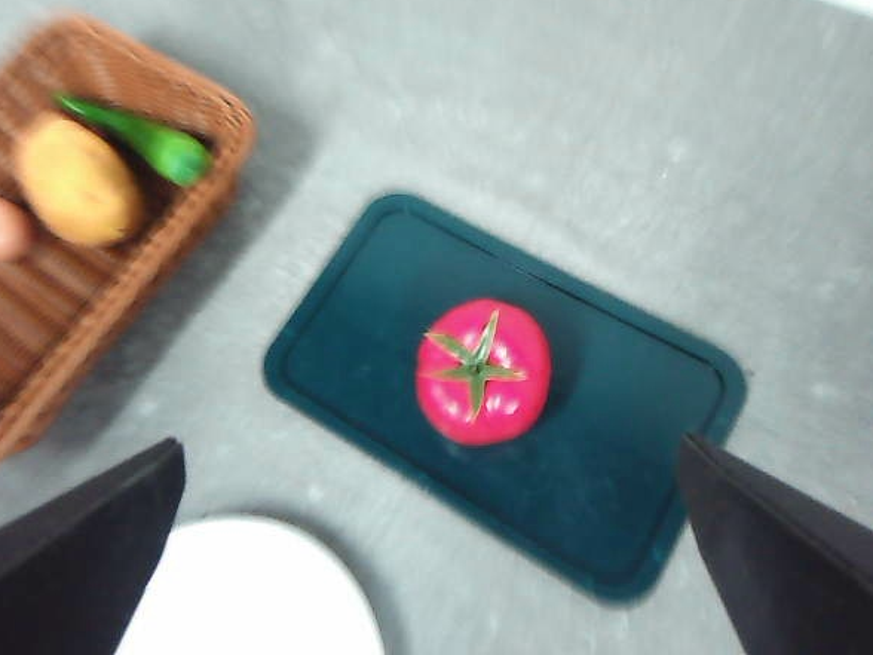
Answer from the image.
Aiming the end effector at the dark tray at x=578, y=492 requires, in the camera image, a move down.
The sideways correction needed to align the end effector with the tomato is 2.7 centimetres to the right.
Horizontally, the dark tray is offset from the gripper to the right.
The camera is separated from the dark tray by 38.5 centimetres.
